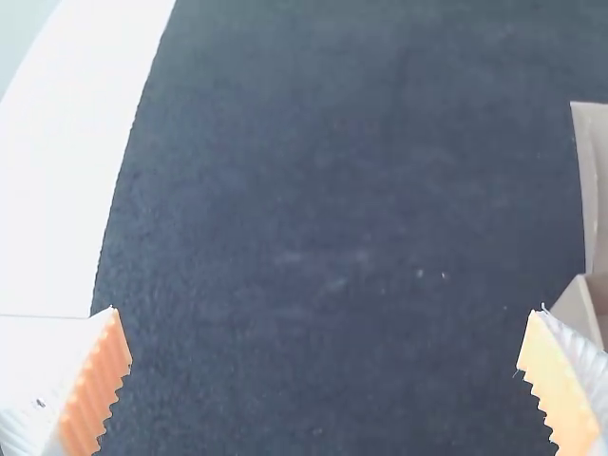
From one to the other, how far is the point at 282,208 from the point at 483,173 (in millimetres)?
200

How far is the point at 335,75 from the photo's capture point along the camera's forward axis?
578mm

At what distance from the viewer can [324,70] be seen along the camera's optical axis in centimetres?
58.4

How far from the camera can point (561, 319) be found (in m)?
0.371

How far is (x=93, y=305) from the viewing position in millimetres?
423

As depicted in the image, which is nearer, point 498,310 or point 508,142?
point 498,310

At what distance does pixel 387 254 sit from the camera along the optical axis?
1.476 ft

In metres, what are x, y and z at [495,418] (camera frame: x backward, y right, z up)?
(-0.368, 0.131, -0.141)

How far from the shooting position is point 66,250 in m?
0.464

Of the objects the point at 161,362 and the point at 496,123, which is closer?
the point at 161,362

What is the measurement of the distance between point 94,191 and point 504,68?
50.2cm

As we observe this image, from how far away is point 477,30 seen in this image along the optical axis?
637 millimetres

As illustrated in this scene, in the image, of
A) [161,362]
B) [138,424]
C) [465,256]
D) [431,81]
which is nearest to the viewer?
[138,424]

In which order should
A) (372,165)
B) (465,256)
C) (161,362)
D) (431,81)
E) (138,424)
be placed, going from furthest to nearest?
1. (431,81)
2. (372,165)
3. (465,256)
4. (161,362)
5. (138,424)

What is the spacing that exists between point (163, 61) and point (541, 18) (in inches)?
21.65

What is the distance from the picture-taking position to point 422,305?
0.423 m

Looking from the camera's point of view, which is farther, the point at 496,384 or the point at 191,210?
the point at 191,210

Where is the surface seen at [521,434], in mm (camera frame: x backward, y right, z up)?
(-359, 152, -155)

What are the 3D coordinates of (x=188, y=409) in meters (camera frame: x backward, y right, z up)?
(-0.376, -0.108, -0.134)

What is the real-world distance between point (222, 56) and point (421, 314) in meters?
0.400

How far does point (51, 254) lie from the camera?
1.517 feet

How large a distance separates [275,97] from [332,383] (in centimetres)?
32.2

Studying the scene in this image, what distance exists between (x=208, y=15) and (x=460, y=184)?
432mm
